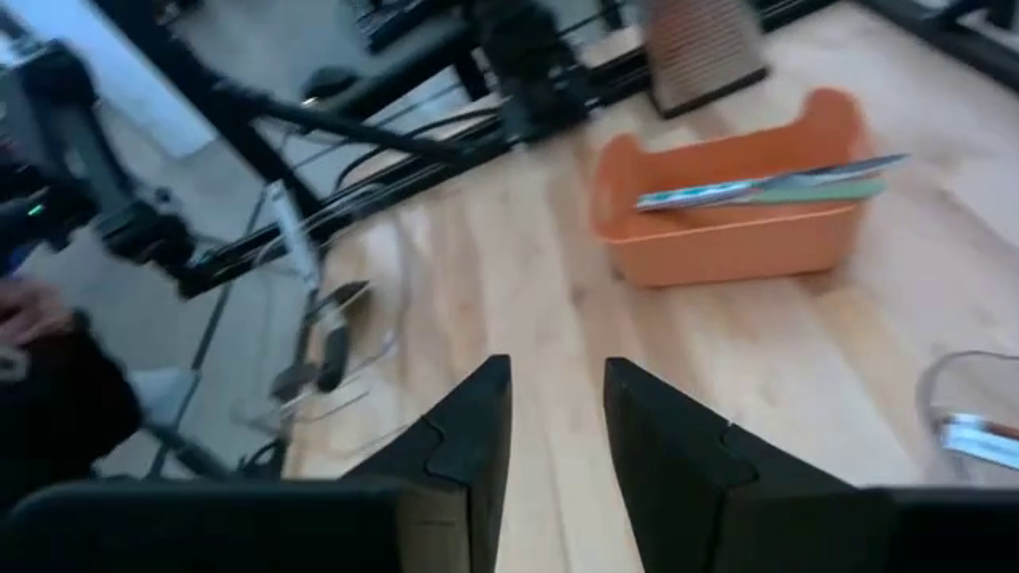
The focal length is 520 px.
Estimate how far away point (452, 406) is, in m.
0.08
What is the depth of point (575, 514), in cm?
36.6
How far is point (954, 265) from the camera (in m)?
0.36
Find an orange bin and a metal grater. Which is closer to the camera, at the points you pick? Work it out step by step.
Orange bin: at (749, 241), depth ~ 37.6 cm
Metal grater: at (702, 32), depth ~ 54.3 cm
Comparison: 37.6 < 54.3
Closer: orange bin
